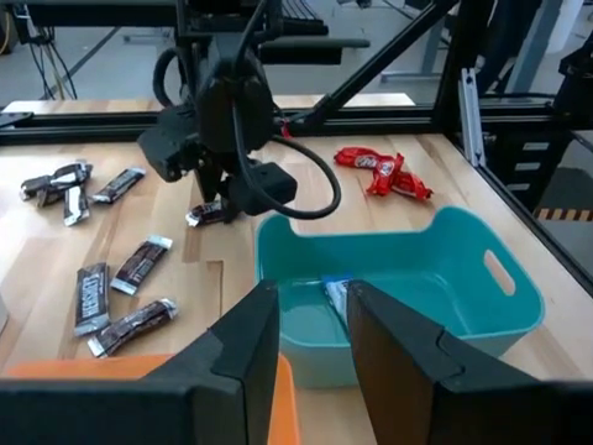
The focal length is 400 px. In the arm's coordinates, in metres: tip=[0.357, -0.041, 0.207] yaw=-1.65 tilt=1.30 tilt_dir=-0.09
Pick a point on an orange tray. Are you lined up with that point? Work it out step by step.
Orange tray: at (121, 368)
Spot straight below the gripper: below the image
Offset right in the image ≈ -0.107 m
Offset up in the image ≈ 0.078 m
Image right, in the arm's axes = (cos(yaw), sin(yaw)) = (cos(-1.65), sin(-1.65)) = (-0.079, -0.997)
Image up, in the arm's axes = (-sin(yaw), cos(yaw)) = (0.997, -0.079)
Move = offset right × image right + offset up × image up = -0.107 × (-0.079, -0.997) + 0.078 × (0.997, -0.079) = (0.086, 0.101) m
Goal = tip + move = (0.357, -0.041) + (0.086, 0.101) = (0.443, 0.060) m
Distance to move = √(0.086² + 0.101²) = 0.133 m
Lined up (within 0.02 m)? 0.133 ≥ 0.02, so no
